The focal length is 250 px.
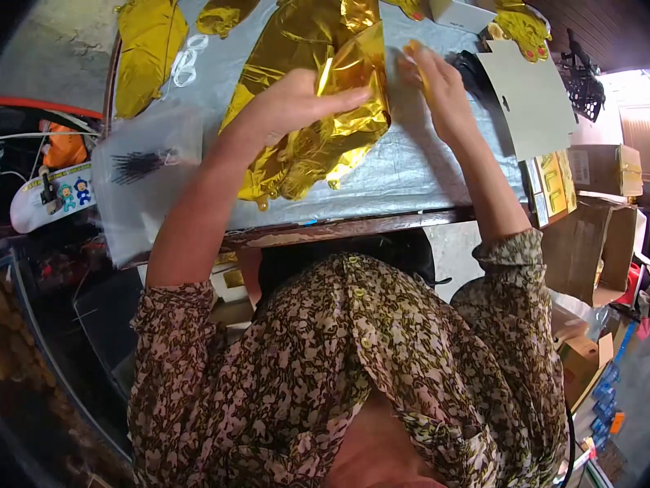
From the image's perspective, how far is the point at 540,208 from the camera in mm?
317

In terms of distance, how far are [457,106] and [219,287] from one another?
1.075 m

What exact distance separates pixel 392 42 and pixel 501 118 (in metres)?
0.222

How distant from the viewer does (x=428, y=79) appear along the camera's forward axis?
22.2 cm

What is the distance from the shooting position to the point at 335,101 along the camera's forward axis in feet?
0.721

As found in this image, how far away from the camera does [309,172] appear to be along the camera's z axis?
323mm

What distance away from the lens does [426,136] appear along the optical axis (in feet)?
1.062

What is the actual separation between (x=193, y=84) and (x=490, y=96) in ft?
1.611

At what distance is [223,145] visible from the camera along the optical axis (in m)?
0.214

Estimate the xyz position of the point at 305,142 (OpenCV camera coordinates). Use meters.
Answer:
(-0.023, -0.120, 0.280)

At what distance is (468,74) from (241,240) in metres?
0.449

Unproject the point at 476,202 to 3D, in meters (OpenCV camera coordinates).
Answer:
(0.199, -0.054, 0.283)

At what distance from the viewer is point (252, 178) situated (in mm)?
336

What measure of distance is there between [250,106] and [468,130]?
0.228 meters

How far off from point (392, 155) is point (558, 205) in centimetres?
35.5

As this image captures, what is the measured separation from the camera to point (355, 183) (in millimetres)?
340

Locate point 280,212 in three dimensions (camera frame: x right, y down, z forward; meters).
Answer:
(-0.061, -0.044, 0.342)

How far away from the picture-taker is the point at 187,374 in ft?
0.563
